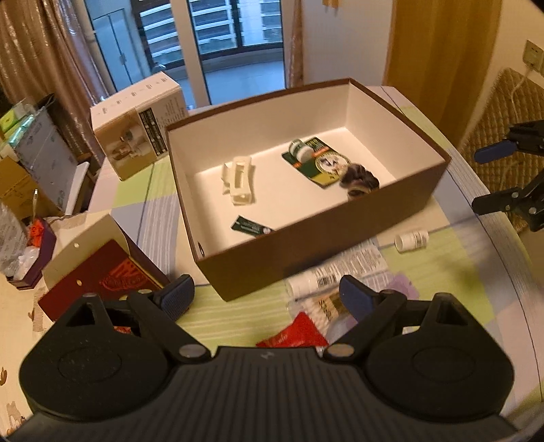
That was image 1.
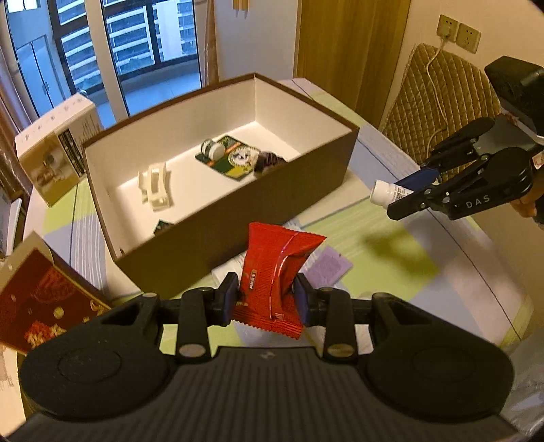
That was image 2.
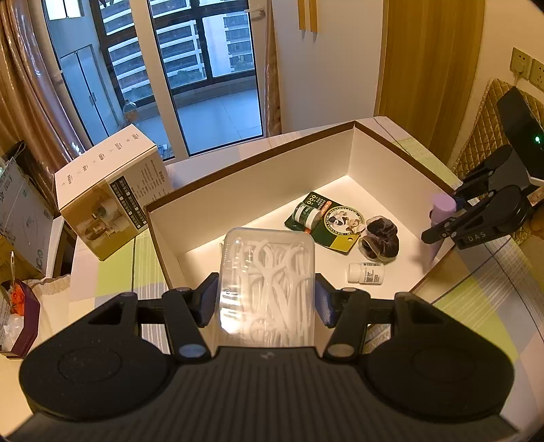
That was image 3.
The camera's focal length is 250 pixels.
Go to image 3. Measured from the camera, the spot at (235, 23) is 81 in away.
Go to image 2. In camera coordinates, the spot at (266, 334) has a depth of 11 in.
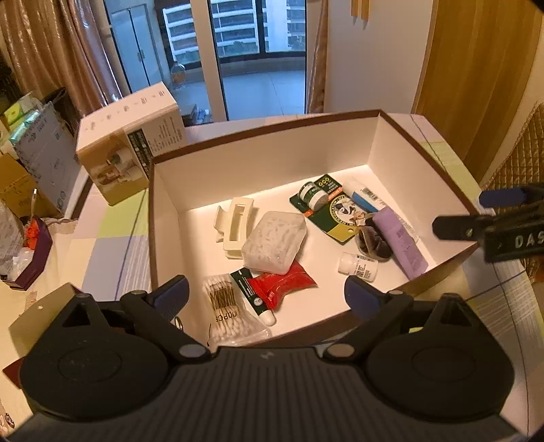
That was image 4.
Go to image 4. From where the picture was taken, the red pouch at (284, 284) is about 12 in away.
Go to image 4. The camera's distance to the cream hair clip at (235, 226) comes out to 14 in.
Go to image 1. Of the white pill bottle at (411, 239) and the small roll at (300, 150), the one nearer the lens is the white pill bottle.
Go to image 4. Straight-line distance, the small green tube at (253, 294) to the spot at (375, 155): 12 in.
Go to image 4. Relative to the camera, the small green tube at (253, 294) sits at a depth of 12 in.
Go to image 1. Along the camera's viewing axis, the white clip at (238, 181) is 17 in out.
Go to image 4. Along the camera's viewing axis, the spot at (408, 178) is 13 in out.
